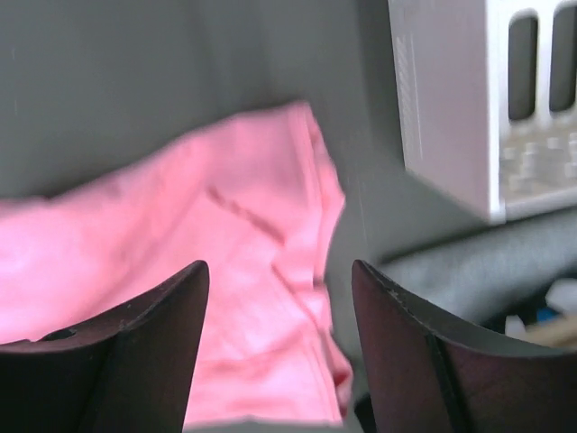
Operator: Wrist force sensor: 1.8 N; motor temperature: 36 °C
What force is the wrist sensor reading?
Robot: 1.8 N
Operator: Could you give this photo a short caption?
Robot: Pink cloth below a robot gripper
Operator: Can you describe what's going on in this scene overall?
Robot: Two dark gripper fingers reach in from the bottom of the view over a crumpled pink cloth lying on a grey surface. On the right there is a white object with slotted openings, with some grey and darker items below it.
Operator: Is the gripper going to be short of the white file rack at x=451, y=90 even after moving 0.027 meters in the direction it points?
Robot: yes
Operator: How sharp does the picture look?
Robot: It is rather blurry, with soft edges on most of the objects.
